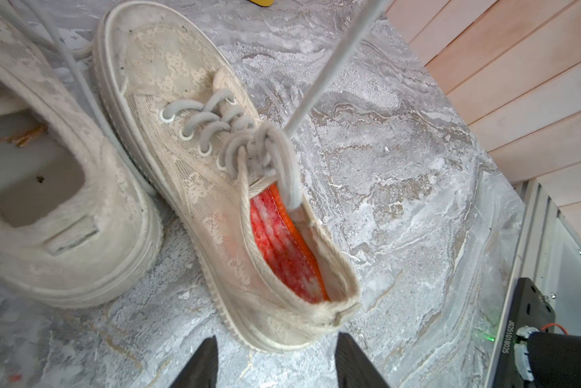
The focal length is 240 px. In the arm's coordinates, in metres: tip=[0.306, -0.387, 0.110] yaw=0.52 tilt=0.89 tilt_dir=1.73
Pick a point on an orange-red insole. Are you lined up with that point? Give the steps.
Orange-red insole: pixel (287, 249)
Spot straight below the gripper: (247, 333)
Gap right in the image ≈ 0.019 m
Gap up in the image ≈ 0.041 m
Image right, in the arm's axes = (cos(yaw), sin(yaw)) = (cos(0.52), sin(0.52)) = (0.868, 0.497)
Image up, in the arm's axes = (-sin(yaw), cos(yaw)) = (-0.497, 0.868)
Move = gap right · image right + gap up · image up = 0.019 · (0.868, 0.497) + 0.041 · (-0.497, 0.868) = (-0.004, 0.045) m
Target = tip + move = (0.306, -0.387) + (-0.004, 0.045) = (0.302, -0.342) m
Distance to move = √((-0.004)² + 0.045²) = 0.045 m
Lined up (within 0.02 m)? 0.045 ≥ 0.02, so no
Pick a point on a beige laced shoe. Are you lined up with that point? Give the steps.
Beige laced shoe: pixel (176, 100)
Spot straight below the gripper: (247, 333)
Gap right in the image ≈ -0.052 m
Gap up in the image ≈ 0.123 m
Image right, in the arm's axes = (cos(yaw), sin(yaw)) = (cos(0.52), sin(0.52)) = (0.868, 0.497)
Image up, in the arm's axes = (-sin(yaw), cos(yaw)) = (-0.497, 0.868)
Move = gap right · image right + gap up · image up = -0.052 · (0.868, 0.497) + 0.123 · (-0.497, 0.868) = (-0.106, 0.081) m
Target = tip + move = (0.306, -0.387) + (-0.106, 0.081) = (0.200, -0.306) m
Distance to move = √((-0.106)² + 0.081²) = 0.133 m
Lined up (within 0.02 m)? 0.133 ≥ 0.02, so no
